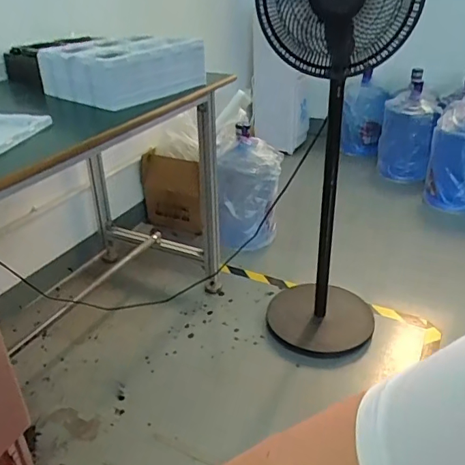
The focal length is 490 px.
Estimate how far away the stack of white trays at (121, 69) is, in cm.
124.4
